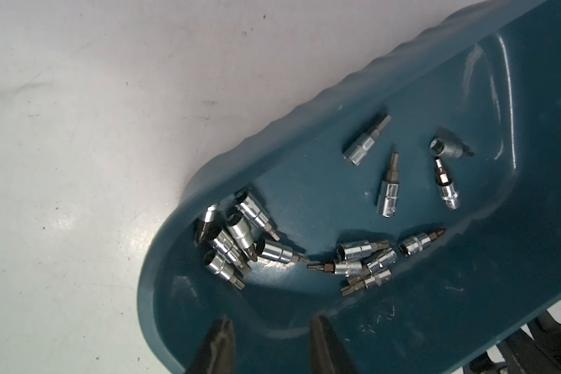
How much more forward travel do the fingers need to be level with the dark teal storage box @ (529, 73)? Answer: 10.9 cm
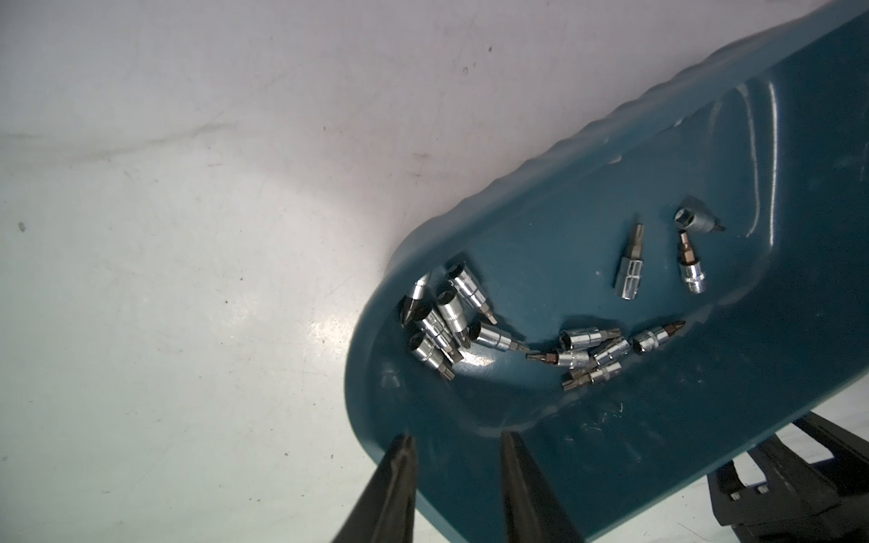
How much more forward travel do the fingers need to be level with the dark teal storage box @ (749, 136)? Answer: 10.8 cm
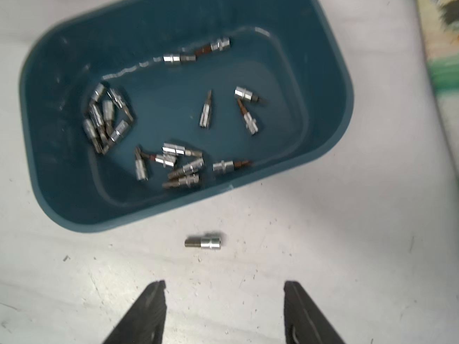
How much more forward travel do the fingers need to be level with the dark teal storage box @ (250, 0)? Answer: 20.0 cm
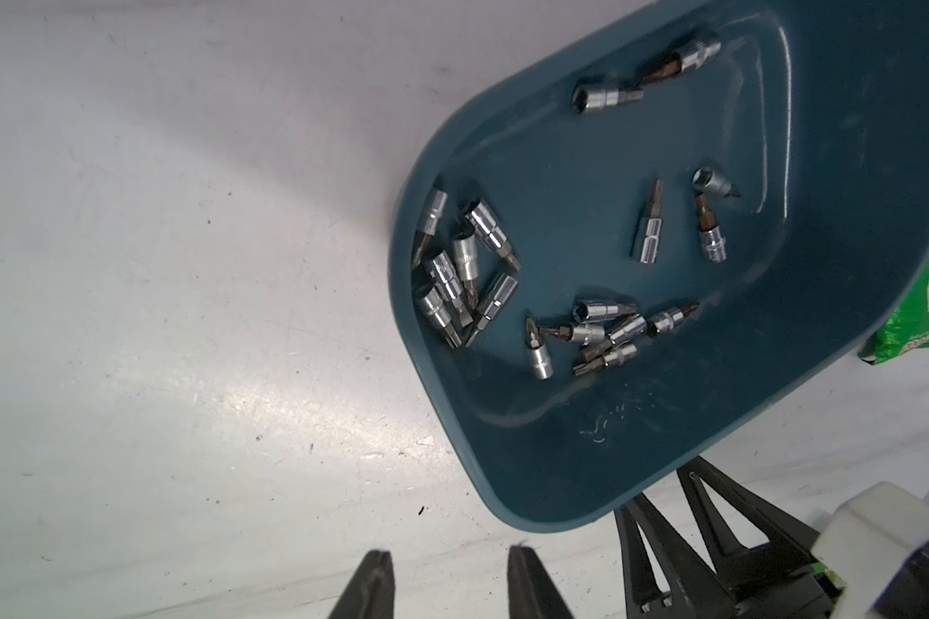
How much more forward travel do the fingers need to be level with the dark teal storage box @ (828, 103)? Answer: 15.6 cm
